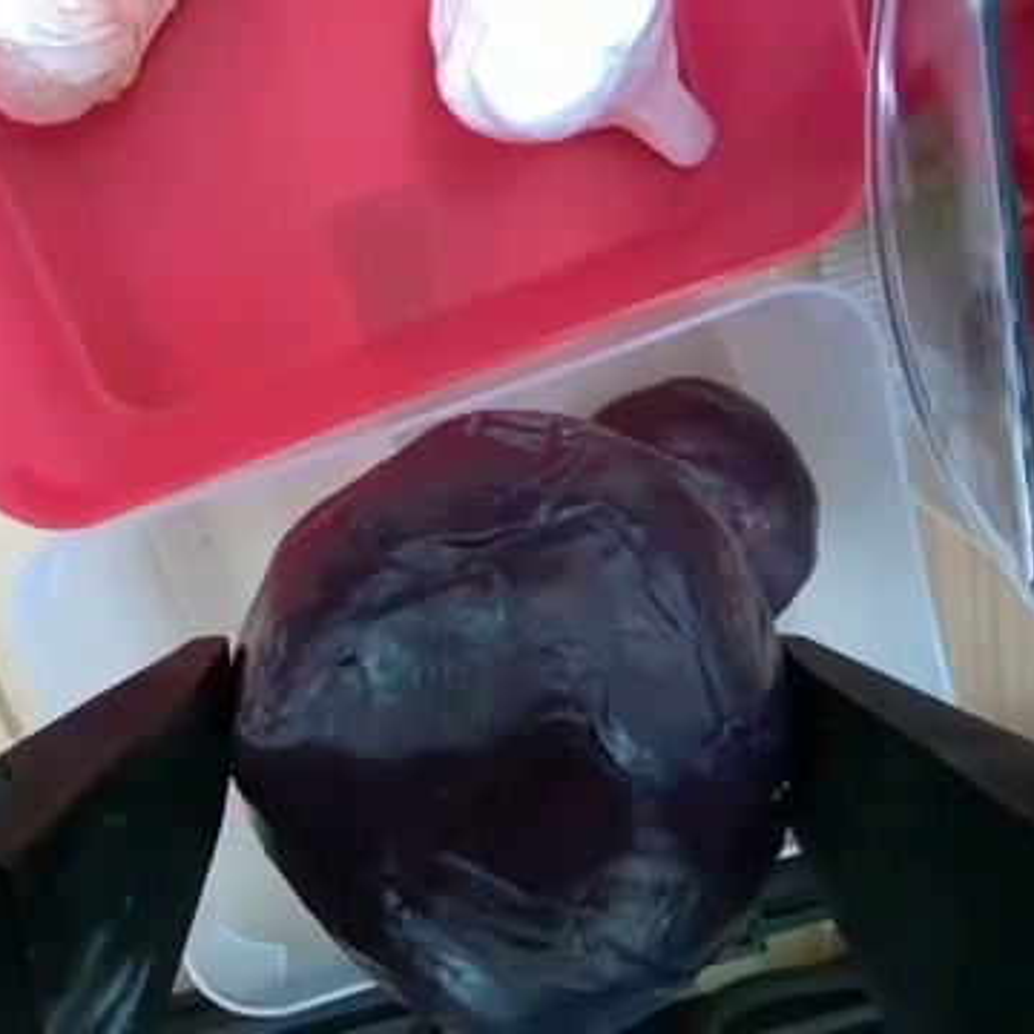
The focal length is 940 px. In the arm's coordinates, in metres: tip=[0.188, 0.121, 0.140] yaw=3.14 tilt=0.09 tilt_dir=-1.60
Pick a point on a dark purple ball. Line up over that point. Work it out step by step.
Dark purple ball: at (506, 690)
Going straight down, the gripper lands at: (504, 685)
Error right in the image ≈ -0.002 m
Error up in the image ≈ 0.009 m
Image right, in the arm's axes = (cos(yaw), sin(yaw)) = (cos(3.14), sin(3.14)) = (-1.000, 0.002)
Image up, in the arm's axes = (-sin(yaw), cos(yaw)) = (-0.002, -1.000)
Move = error right · image right + error up · image up = -0.002 · (-1.000, 0.002) + 0.009 · (-0.002, -1.000) = (0.002, -0.009) m
New position = tip + move = (0.188, 0.121) + (0.002, -0.009) = (0.190, 0.112) m
Length of the move = √(0.002² + (-0.009)²) = 0.009 m
Lined up already (within 0.02 m)? 0.009 < 0.02, so yes
